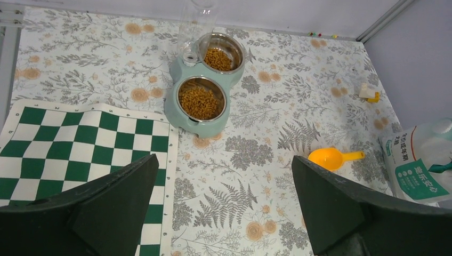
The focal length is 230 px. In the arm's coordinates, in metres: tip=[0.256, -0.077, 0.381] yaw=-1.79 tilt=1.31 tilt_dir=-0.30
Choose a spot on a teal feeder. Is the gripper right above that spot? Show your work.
Teal feeder: at (190, 72)
Where the gripper would land: (170, 210)
Error right in the image ~ 0.009 m
Error up in the image ~ 0.312 m
Image right, in the arm's axes = (cos(yaw), sin(yaw)) = (cos(-1.79), sin(-1.79)) = (-0.217, -0.976)
Image up, in the arm's axes = (-sin(yaw), cos(yaw)) = (0.976, -0.217)
Move = error right * image right + error up * image up = 0.009 * (-0.217, -0.976) + 0.312 * (0.976, -0.217) = (0.303, -0.076) m
Goal = tip + move = (0.256, -0.077) + (0.303, -0.076) = (0.559, -0.153) m
Length of the move = sqrt(0.303**2 + (-0.076)**2) = 0.312 m
Lined up (within 0.02 m)? 0.312 >= 0.02, so no
